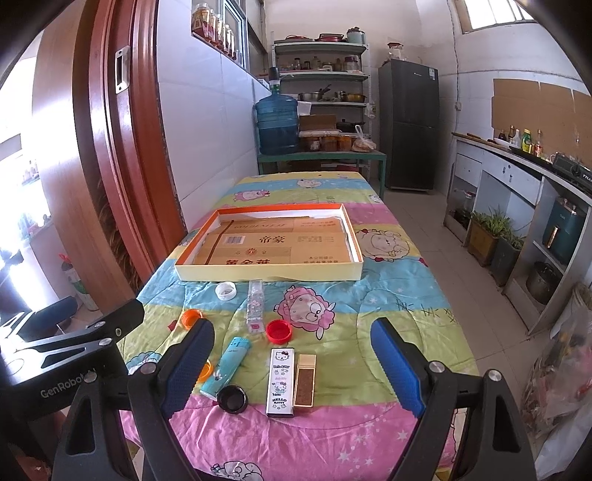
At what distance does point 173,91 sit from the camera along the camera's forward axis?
37.6cm

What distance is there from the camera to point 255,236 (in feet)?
1.451

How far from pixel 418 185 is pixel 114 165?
2.616m

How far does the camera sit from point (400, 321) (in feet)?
0.859

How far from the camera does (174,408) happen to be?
0.201 ft

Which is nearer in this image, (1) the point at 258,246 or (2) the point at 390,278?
(2) the point at 390,278

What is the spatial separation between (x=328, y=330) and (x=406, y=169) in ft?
7.849

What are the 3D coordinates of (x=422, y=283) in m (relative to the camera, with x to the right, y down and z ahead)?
(0.201, 0.040, 0.314)

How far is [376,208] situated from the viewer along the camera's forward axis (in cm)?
56.0

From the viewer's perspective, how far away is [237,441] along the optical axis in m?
0.154

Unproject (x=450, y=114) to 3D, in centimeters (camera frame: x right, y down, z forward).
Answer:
(167.6, -154.4, 162.2)

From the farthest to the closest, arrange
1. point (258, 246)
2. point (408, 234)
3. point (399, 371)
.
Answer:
point (408, 234) > point (258, 246) > point (399, 371)

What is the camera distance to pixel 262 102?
44.55 inches

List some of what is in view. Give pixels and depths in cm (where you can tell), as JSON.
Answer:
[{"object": "Hello Kitty lighter", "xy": [281, 381], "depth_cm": 20.1}, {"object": "kitchen counter", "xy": [518, 159]}, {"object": "gold lighter", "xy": [304, 381], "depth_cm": 19.5}, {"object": "shallow cardboard box tray", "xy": [266, 275], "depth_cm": 33.5}, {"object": "clear patterned lighter", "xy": [255, 310]}, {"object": "light-blue lighter", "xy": [226, 367], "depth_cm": 21.6}]

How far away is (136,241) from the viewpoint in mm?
427

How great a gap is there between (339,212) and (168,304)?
0.398 m

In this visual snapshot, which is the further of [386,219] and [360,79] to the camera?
[360,79]

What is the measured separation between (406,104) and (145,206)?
2398 mm
